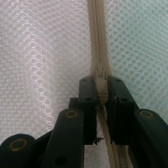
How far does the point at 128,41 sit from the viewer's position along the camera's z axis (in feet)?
0.410

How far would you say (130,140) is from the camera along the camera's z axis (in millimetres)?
76

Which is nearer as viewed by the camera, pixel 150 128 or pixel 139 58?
pixel 150 128

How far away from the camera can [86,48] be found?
113mm

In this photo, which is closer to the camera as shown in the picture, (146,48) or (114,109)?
(114,109)

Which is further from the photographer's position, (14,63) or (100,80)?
(14,63)

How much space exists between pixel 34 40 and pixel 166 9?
108 mm

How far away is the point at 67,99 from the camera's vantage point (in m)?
0.121

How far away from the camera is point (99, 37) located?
0.113 m

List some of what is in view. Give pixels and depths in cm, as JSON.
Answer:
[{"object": "zip slider", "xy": [100, 77], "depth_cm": 9.8}]

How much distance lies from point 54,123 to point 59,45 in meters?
0.059

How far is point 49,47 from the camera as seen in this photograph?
120 millimetres

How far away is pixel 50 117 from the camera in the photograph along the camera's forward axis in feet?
0.389

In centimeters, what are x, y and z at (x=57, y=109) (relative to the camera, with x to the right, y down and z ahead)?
(-2.0, 2.0, 12.0)

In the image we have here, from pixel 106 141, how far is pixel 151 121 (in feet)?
0.128

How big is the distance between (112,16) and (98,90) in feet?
0.214

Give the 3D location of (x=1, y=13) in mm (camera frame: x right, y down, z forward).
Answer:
(-62, -54, 118)

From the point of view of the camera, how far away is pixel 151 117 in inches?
2.69
